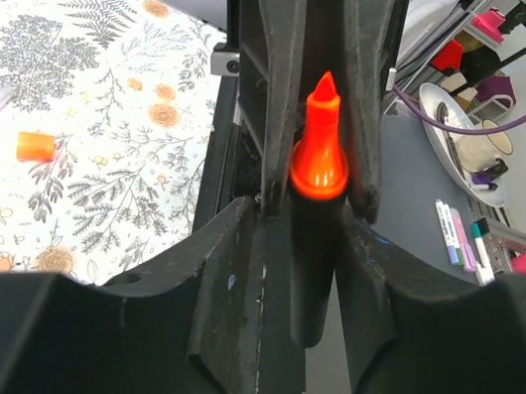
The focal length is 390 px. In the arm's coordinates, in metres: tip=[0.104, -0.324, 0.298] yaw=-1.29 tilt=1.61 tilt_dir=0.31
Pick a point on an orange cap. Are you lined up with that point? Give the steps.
Orange cap: at (320, 165)
Spot straight below the gripper: (128, 371)
Gap right in the picture ≈ -0.018 m, ignoring height (the point only appears right of the landing spot because of the viewpoint)
Gap up in the picture ≈ -0.023 m, ignoring height (the point only appears above the landing spot because of the viewpoint)
Picture right, in the arm's axes = (cos(yaw), sin(yaw)) = (cos(-1.29), sin(-1.29)) = (0.277, -0.961)
Picture up, in the arm's axes = (-sin(yaw), cos(yaw)) = (0.961, 0.277)
Move = gap right × picture right + gap up × picture up = -0.018 × (0.277, -0.961) + (-0.023) × (0.961, 0.277) = (-0.027, 0.011) m
New position = tip + move = (0.104, -0.324) + (-0.027, 0.011) = (0.077, -0.313) m
Distance to move = √((-0.027)² + 0.011²) = 0.029 m
Lined up (within 0.02 m)? 0.029 ≥ 0.02, so no
